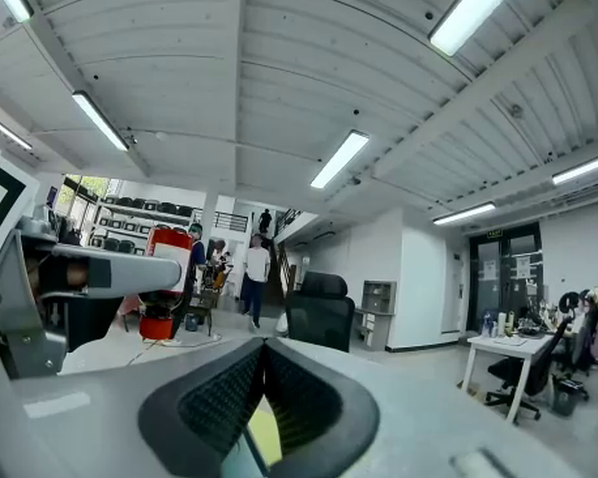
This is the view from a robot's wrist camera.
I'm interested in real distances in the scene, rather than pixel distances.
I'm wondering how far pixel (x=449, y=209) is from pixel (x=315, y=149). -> 2.86 m
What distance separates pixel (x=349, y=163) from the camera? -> 2.76 m
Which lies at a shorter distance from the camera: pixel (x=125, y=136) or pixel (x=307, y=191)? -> Pixel (x=125, y=136)
